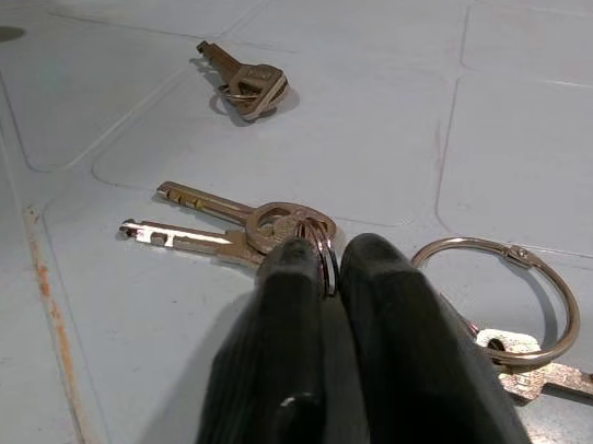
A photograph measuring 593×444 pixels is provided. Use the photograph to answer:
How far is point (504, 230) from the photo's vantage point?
0.420ft

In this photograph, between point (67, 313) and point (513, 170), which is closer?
point (67, 313)

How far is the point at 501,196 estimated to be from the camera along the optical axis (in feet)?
0.457

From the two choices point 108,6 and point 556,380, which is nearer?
point 556,380

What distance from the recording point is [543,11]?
26.1 cm

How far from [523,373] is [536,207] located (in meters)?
0.062

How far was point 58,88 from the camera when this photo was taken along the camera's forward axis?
0.175 m

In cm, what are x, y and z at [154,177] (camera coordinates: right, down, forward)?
(-4.4, -1.4, 13.8)

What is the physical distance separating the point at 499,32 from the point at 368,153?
0.459 ft

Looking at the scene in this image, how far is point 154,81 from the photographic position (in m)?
0.177

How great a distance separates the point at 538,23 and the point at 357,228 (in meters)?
0.204

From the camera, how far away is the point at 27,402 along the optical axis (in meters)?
0.089

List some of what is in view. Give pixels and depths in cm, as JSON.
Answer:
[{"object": "pale table", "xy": [562, 123], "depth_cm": 17.4}]

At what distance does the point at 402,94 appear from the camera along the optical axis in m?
0.180

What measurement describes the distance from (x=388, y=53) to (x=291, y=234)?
122 millimetres

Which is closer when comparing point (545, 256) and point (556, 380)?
point (556, 380)

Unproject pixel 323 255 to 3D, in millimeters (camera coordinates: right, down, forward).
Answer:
(8, 9, 125)

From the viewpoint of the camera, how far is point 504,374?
0.094 m
